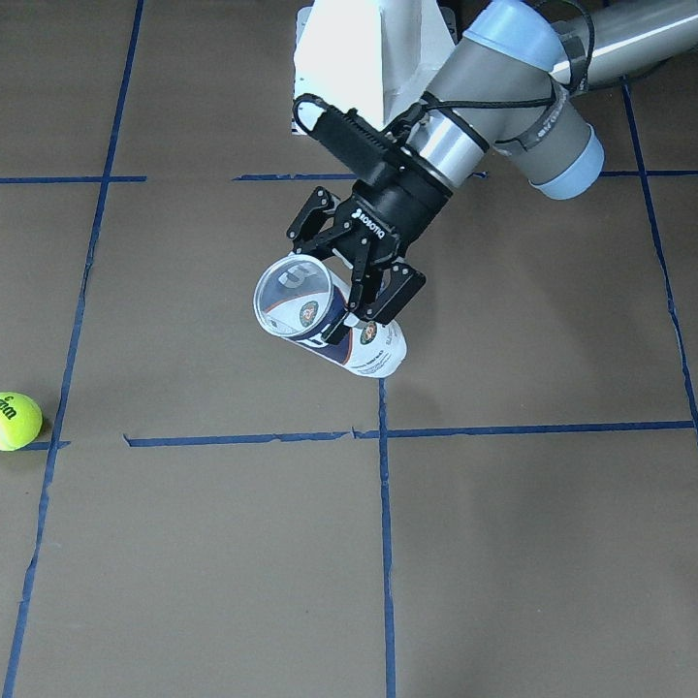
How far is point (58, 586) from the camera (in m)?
0.750
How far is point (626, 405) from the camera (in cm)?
86.3
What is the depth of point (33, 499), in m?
0.783
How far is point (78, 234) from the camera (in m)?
0.930
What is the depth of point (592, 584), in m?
0.775
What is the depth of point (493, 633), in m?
0.748
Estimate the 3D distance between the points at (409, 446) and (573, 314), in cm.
29.2
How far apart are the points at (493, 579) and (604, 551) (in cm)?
13.6
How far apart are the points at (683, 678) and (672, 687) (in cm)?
1.7
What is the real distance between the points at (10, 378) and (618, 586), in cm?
78.8
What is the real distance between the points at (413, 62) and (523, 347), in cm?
49.1
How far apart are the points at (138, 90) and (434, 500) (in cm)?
77.9
